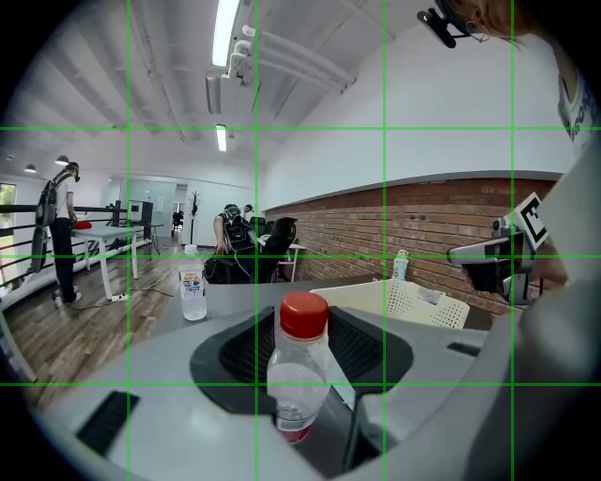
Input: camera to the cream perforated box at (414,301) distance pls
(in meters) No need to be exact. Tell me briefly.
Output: Depth: 0.36 m.
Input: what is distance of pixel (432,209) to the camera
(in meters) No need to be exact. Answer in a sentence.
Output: The camera is 0.69 m from pixel (432,209).
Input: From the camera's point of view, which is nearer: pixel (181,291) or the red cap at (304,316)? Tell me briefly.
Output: Closer: the red cap at (304,316)
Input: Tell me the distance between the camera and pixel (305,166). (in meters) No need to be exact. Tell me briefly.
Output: 1.98 m.
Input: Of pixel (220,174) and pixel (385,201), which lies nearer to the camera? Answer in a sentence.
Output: Pixel (385,201) is nearer the lens.
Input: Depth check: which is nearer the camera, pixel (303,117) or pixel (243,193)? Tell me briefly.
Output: Pixel (303,117), it seems.
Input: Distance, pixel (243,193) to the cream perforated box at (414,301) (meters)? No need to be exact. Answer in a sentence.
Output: My estimate is 4.85 m.
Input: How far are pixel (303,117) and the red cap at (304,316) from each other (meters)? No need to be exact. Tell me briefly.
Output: 3.20 m
